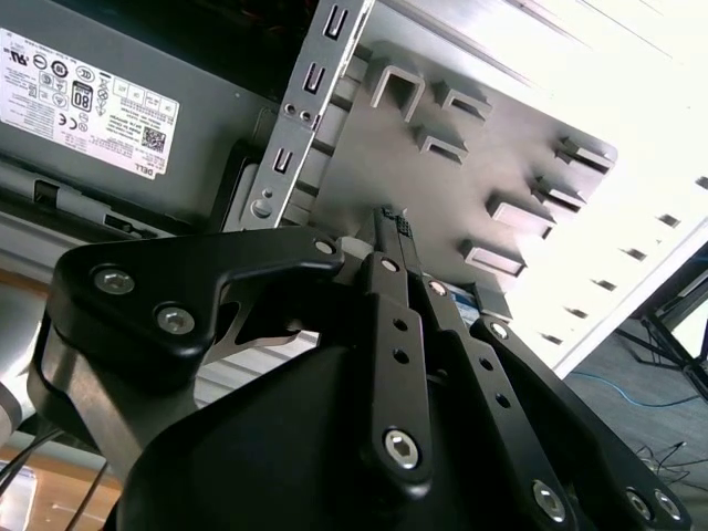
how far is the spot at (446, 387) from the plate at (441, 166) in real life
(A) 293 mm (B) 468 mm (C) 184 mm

A

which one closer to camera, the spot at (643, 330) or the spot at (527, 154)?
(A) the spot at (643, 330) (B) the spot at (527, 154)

B

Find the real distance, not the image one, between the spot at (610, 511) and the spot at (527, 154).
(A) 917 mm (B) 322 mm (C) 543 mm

B

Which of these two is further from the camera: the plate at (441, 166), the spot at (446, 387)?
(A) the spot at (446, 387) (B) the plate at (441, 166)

B

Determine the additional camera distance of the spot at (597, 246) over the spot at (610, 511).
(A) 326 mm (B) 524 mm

A

